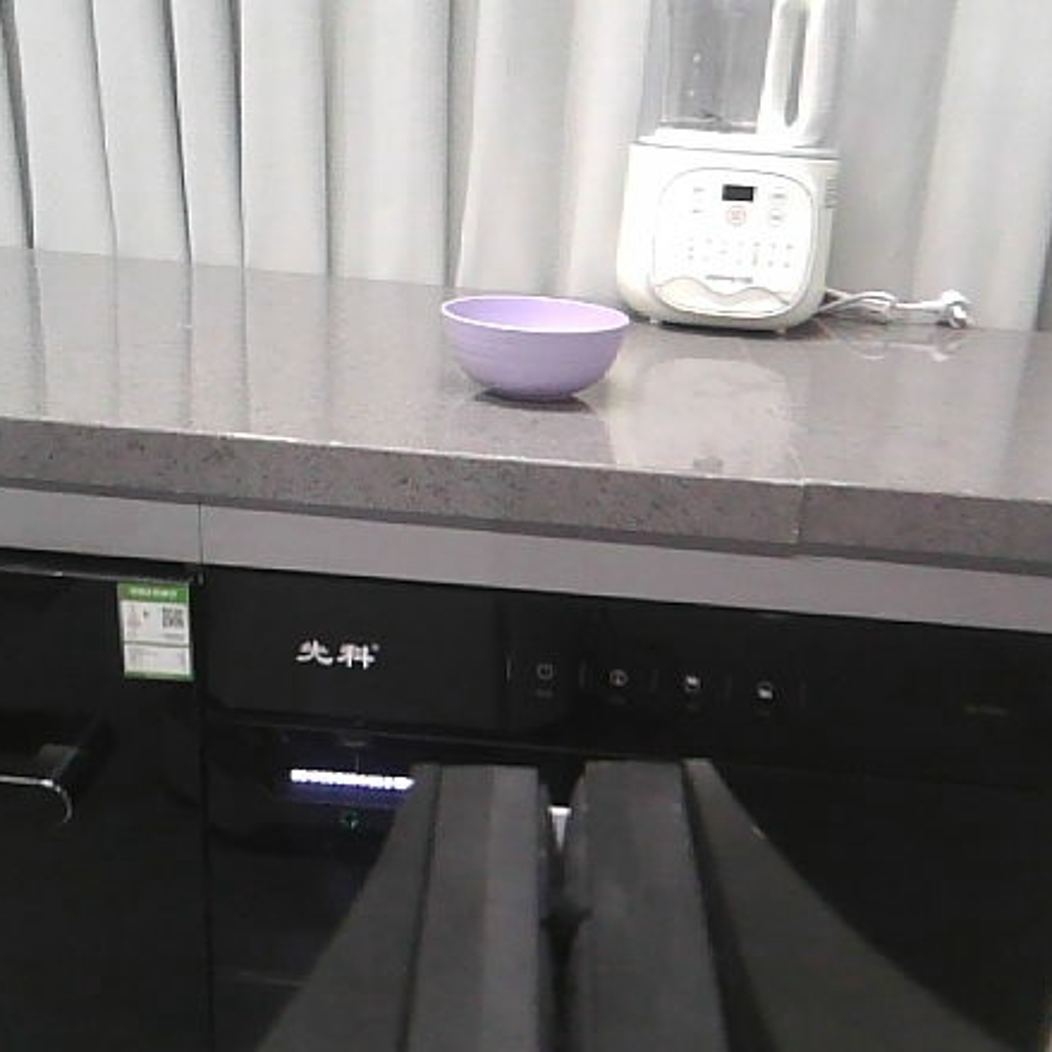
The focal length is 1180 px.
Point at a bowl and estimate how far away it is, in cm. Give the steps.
Position in the image: (539, 345)
Edges: (453, 347), (620, 347)
Span in the image = 620 - 453 = 167 px
True span ≈ 11.4 cm
Depth = focal length * true span / span in the image = 1180 * 11.4 / 167 = 80.6 cm
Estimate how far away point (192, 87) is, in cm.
123.4
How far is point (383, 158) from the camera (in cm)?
126.0
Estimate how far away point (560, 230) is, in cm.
128.4
